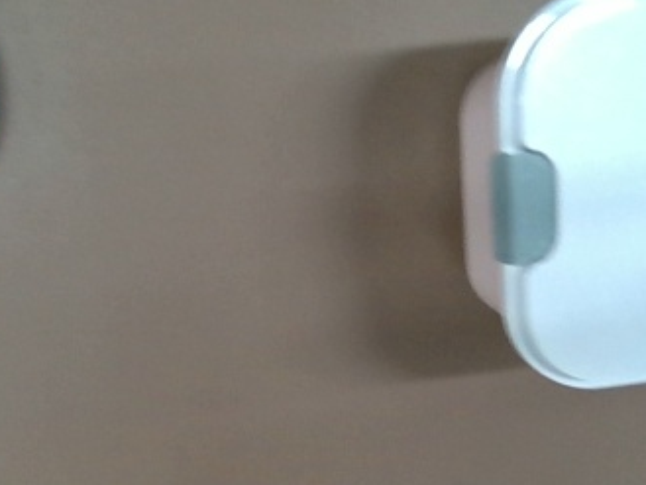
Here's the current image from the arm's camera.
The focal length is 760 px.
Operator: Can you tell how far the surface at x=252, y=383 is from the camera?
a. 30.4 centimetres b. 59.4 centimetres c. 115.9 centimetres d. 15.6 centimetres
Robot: b. 59.4 centimetres
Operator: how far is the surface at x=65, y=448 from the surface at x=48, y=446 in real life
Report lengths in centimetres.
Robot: 1.3 centimetres
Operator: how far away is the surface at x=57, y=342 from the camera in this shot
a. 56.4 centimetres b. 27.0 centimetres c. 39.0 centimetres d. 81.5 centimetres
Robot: a. 56.4 centimetres
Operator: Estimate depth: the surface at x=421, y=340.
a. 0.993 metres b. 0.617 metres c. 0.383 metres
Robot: b. 0.617 metres
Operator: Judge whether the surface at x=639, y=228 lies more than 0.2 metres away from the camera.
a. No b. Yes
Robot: b. Yes
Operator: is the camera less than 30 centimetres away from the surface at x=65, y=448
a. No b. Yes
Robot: a. No
